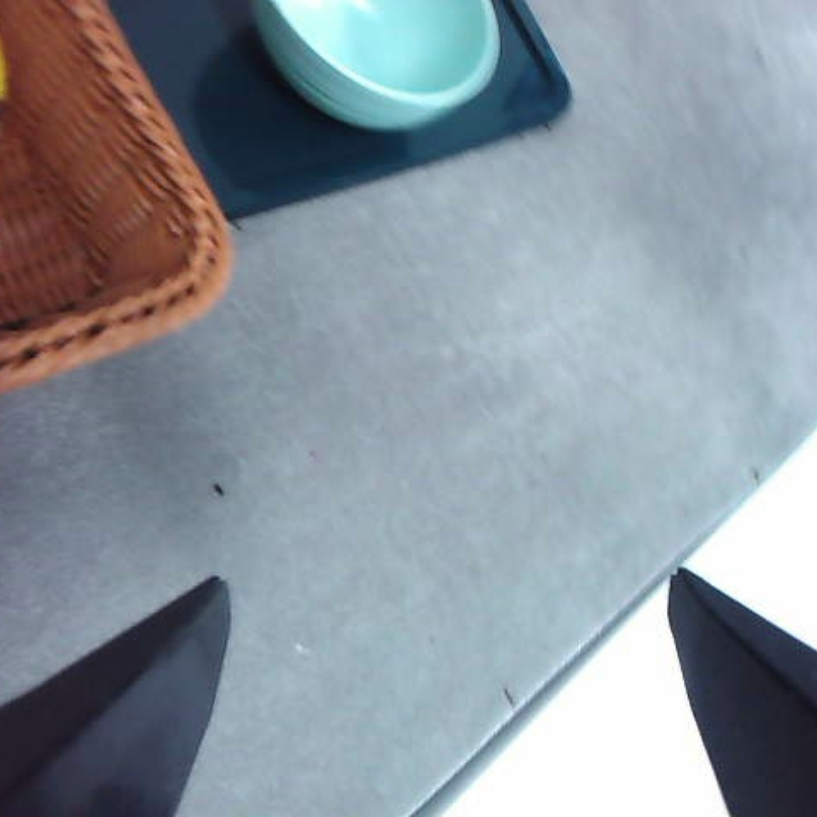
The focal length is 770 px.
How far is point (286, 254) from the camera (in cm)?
36.1
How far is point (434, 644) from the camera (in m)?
0.34
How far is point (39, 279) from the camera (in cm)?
29.5
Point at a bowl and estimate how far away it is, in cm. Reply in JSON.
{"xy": [383, 63], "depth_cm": 41.4}
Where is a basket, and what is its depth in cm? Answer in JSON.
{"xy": [89, 247], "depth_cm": 30.3}
